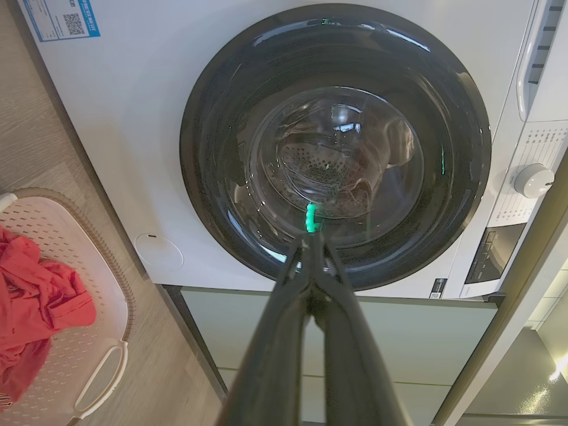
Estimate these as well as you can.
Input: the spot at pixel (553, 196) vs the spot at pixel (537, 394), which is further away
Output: The spot at pixel (537, 394)
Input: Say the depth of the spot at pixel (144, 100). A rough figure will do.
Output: About 0.46 meters
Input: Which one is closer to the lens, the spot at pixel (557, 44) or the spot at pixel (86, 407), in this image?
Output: The spot at pixel (557, 44)
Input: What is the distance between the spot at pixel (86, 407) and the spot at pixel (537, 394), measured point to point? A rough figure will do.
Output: About 1.75 meters
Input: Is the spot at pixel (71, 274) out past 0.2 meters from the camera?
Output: Yes
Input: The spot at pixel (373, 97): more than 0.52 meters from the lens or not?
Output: No
